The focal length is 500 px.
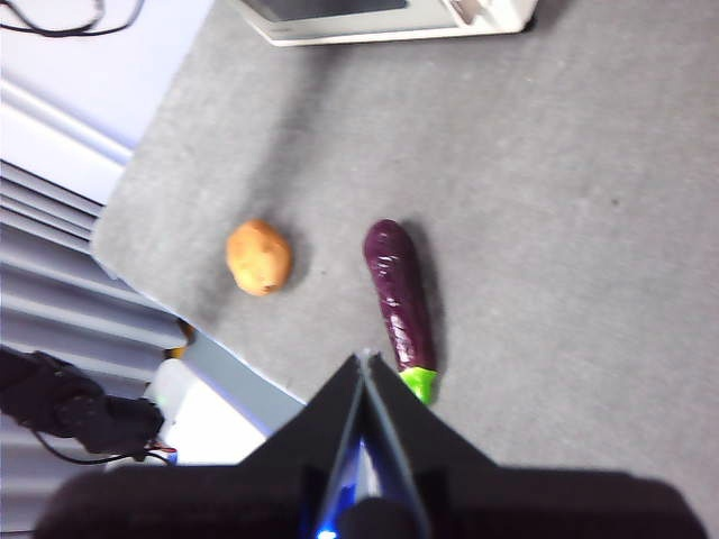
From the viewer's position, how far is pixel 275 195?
60.4cm

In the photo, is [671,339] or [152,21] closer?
[671,339]

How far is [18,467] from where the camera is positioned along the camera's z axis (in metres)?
1.47

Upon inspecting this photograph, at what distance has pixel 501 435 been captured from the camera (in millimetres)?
369

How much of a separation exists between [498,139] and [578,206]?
3.98 inches

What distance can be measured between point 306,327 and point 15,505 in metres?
1.45

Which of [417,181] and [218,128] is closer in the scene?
[417,181]

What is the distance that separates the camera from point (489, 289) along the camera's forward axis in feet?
1.35

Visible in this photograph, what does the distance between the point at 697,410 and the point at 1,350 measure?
0.58 meters

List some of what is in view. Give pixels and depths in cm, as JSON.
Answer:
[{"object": "potato", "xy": [260, 256], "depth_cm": 51.0}, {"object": "table", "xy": [562, 168], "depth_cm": 40.8}]

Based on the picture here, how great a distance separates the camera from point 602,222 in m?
0.38

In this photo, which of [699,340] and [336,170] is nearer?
[699,340]

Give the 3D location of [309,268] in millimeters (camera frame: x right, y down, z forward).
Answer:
(-62, 1, 535)

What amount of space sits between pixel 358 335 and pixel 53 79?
1.21 metres

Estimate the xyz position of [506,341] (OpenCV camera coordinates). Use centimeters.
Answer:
(10.6, 5.7, 39.0)

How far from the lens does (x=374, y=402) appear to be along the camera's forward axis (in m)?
0.10

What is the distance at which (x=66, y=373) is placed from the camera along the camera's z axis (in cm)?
51.9

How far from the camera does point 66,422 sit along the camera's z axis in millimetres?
504
